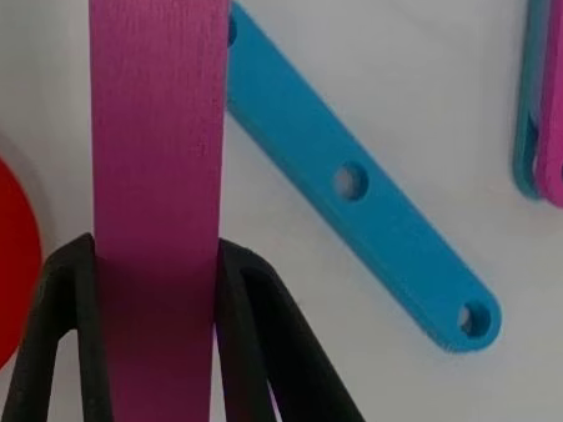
**Question:** Which of the spot at column 498, row 126 and the spot at column 272, row 195 is the camera farther from? Answer in JSON.
**Answer:** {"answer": "spot at column 498, row 126"}

**Question:** Which of the spot at column 254, row 282 and the spot at column 511, row 327 is the camera farther from? Answer in JSON.
**Answer:** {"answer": "spot at column 511, row 327"}

**Question:** Tell me the distance from the camera to the spot at column 476, row 56. Report lengths in cm. Answer in JSON.
**Answer:** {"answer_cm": 24.6}

**Question:** What distance is the spot at column 534, row 401 from the camera at? Report lengths in cm. Answer in JSON.
**Answer:** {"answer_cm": 24.2}

